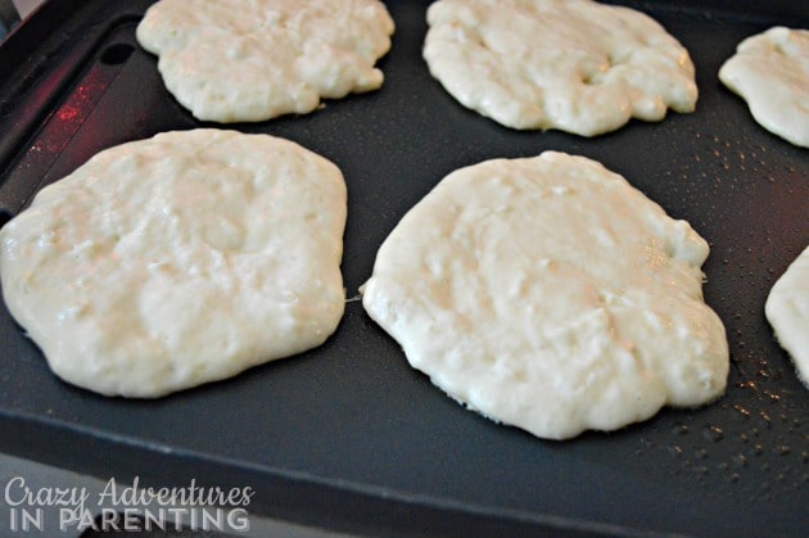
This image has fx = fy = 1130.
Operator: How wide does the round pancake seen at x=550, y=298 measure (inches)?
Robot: 4.3 in.
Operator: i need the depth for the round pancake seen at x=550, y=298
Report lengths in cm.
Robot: 34.6 cm.
